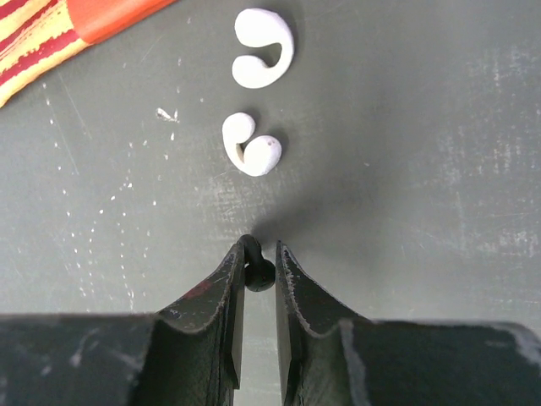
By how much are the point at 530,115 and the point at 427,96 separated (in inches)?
1.26

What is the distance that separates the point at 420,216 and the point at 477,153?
0.03 meters

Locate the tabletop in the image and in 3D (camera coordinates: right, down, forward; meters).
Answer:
(423,169), at (0.057, -0.014, 0.124)

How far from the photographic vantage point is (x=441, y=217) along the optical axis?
0.13m

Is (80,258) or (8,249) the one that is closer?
(80,258)

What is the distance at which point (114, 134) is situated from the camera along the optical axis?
0.18 m

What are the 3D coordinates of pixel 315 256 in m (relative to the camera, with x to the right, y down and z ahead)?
(0.021, 0.024, 0.153)

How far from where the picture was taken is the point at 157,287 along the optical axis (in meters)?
0.20

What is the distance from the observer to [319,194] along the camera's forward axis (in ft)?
0.47

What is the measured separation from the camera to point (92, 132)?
0.18 meters

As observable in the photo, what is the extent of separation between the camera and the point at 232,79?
140mm

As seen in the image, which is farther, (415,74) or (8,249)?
(8,249)

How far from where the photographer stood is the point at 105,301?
0.23 metres

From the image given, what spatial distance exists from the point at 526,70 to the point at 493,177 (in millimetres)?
35

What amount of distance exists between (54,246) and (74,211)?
0.04 meters

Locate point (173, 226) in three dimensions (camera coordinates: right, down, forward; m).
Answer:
(-0.053, 0.011, 0.181)

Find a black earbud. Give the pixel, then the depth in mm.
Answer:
(259, 274), 148 mm

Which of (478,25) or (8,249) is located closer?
(478,25)

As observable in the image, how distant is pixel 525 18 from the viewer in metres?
0.10
